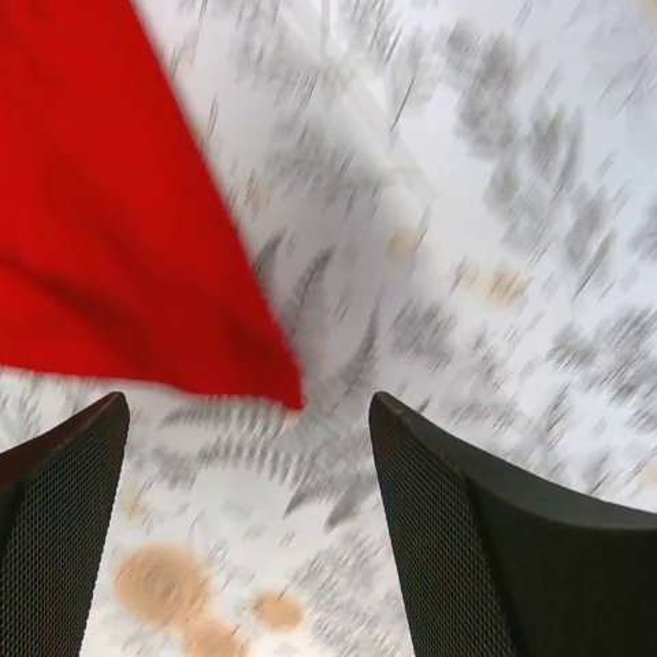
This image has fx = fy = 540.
(1) is the red cloth at (x=19, y=208) too far away for the fingertips if they can only reach 100 mm?
Solution: Yes.
(2) As seen in the frame, on which horizontal side of the floral table cover at (x=453, y=178) are the fingertips?
Solution: Left.
(3) Say the robot moves its gripper 120 mm forward in the direction it's pointing. Would the fingertips end up short of where they'd be level with the floral table cover at (x=453, y=178)?
Solution: No.
